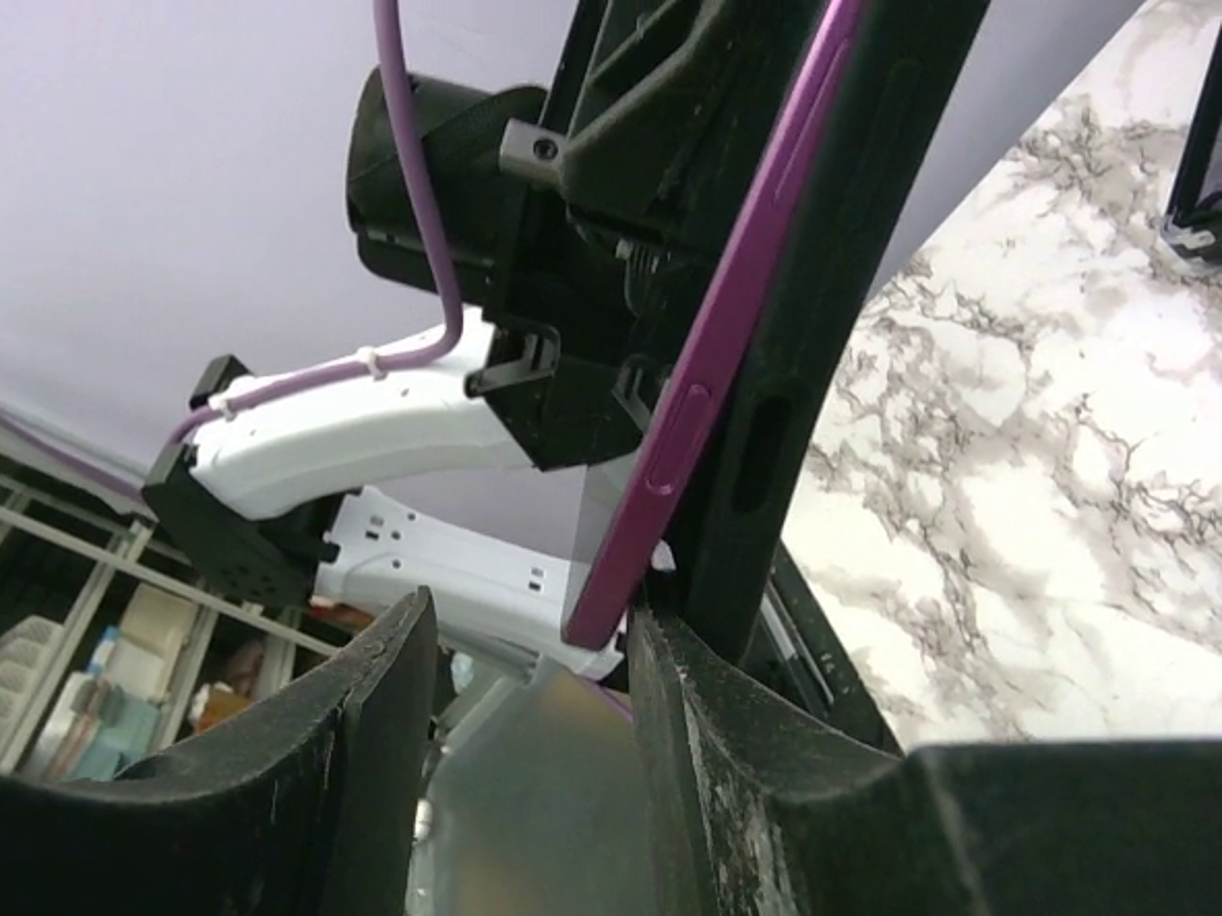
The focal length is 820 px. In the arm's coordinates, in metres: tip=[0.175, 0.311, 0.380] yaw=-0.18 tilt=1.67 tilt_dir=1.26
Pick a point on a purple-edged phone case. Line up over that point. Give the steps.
Purple-edged phone case: at (689, 383)
Going straight down, the gripper lands: right of the image
Gap right in the image ≈ 0.057 m (measured in the arm's xy plane; from this camera angle, the point appears left of the landing spot)
Gap up in the image ≈ -0.012 m
Image right, in the arm's axes = (cos(yaw), sin(yaw)) = (cos(-0.18), sin(-0.18)) = (0.984, -0.179)
Image up, in the arm's axes = (-sin(yaw), cos(yaw)) = (0.179, 0.984)
Move = gap right × image right + gap up × image up = 0.057 × (0.984, -0.179) + (-0.012) × (0.179, 0.984) = (0.054, -0.022) m
Goal = tip + move = (0.175, 0.311) + (0.054, -0.022) = (0.229, 0.289) m
Length of the move = √(0.054² + (-0.022)²) = 0.058 m
Lined up before moving (within 0.02 m)? 0.058 ≥ 0.02, so no
